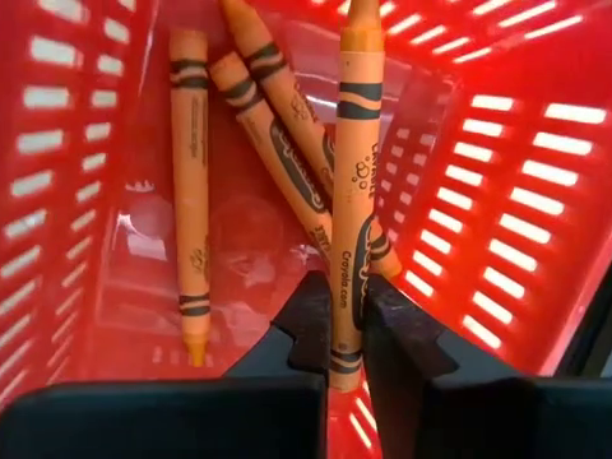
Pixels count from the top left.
Need depth of the upright orange crayon at pixel column 351, row 193 from the camera.
a. 8.5cm
b. 18.5cm
Answer: a
Quick check: how far is the upright orange crayon at pixel column 351, row 193 from the spot at column 562, row 19?
a. 5.5cm
b. 9.5cm
Answer: a
Judge whether the spot at column 536, row 191 lies more than 20cm away from the camera.
a. Yes
b. No
Answer: b
Roughly how far is the spot at column 9, row 342 from the spot at column 536, row 191 in the actual scene?
a. 11.5cm
b. 113.3cm
c. 52.9cm
d. 24.7cm
Answer: a
